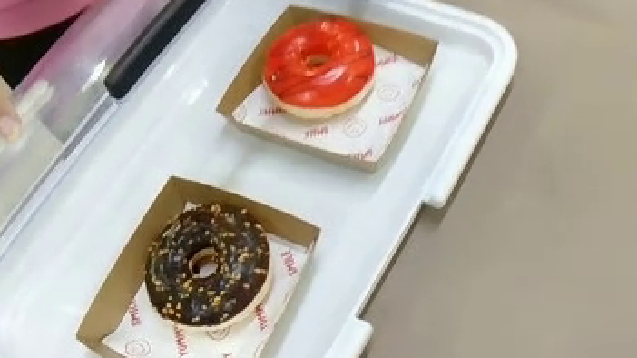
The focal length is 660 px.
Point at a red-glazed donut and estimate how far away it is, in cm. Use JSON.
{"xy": [322, 62], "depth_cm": 52.3}
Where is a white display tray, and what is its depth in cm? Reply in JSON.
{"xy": [11, 324], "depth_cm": 48.6}
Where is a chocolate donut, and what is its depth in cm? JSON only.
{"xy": [209, 262], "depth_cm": 46.0}
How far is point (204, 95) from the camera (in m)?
0.562
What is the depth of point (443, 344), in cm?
43.0
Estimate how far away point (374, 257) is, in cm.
45.6
